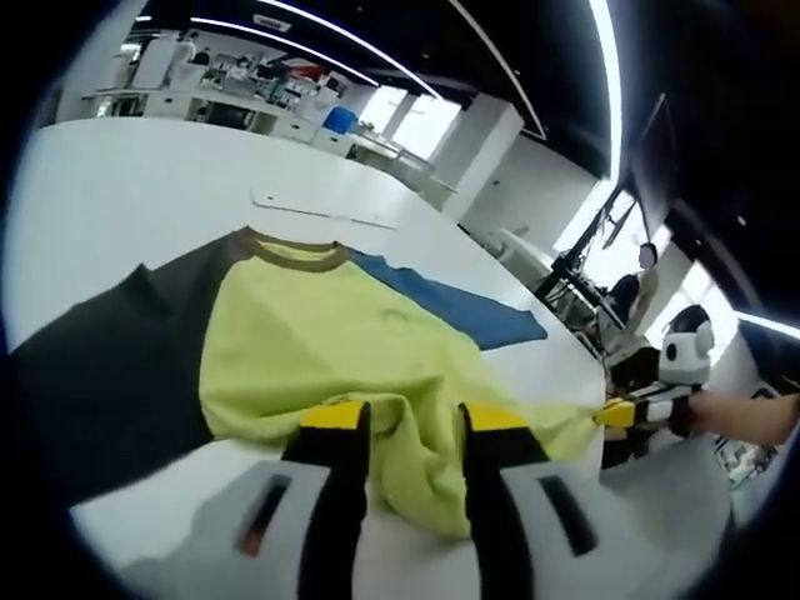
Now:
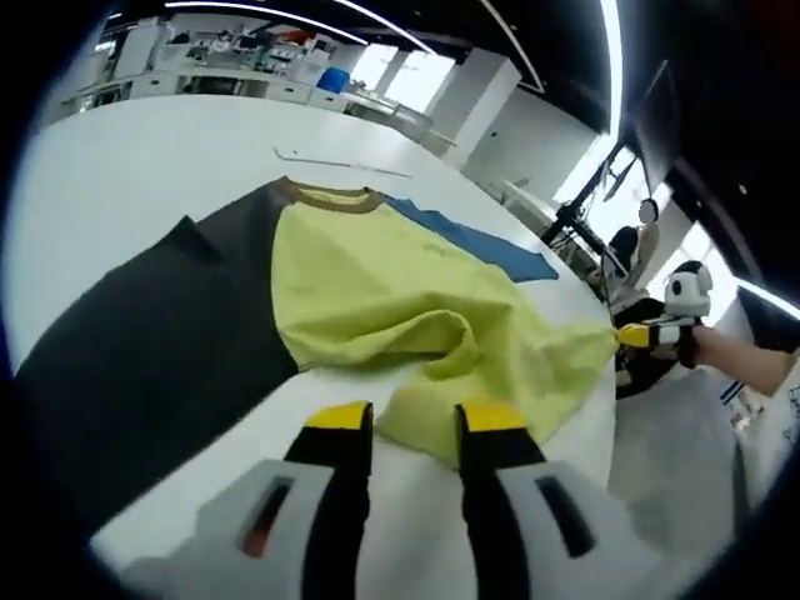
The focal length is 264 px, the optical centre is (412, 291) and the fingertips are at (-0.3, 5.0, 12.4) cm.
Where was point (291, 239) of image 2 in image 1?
[234, 298]
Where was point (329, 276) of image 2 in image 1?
[265, 342]
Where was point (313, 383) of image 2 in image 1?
[233, 451]
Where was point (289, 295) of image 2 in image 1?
[216, 360]
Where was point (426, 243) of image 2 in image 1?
[387, 307]
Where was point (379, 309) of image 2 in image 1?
[304, 386]
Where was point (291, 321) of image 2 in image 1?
[211, 389]
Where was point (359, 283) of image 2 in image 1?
[295, 353]
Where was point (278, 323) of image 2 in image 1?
[200, 388]
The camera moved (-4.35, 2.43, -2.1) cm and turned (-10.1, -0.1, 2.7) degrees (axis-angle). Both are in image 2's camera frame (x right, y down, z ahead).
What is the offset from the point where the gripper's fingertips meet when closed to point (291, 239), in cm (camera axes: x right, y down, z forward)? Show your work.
Match in image 1: (234, 298)
Lens distortion: too large to triangulate
Estimated depth ≈ 19.0 cm
Right of the camera ≈ -9.5 cm
Down from the camera ≈ -4.1 cm
Offset = (right, down, depth) − fingertips = (-9.5, -4.1, 19.0) − (-0.3, 5.0, 12.4) = (-9.2, -9.1, 6.6) cm
Between the fingers? no
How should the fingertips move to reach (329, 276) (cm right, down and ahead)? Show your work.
Match in image 1: (265, 342)
Lens distortion: too large to triangulate
Estimated depth ≈ 18.3 cm
Right of the camera ≈ -6.0 cm
Down from the camera ≈ -1.0 cm
Offset = (right, down, depth) − fingertips = (-6.0, -1.0, 18.3) − (-0.3, 5.0, 12.4) = (-5.7, -6.0, 5.9) cm
Between the fingers? no
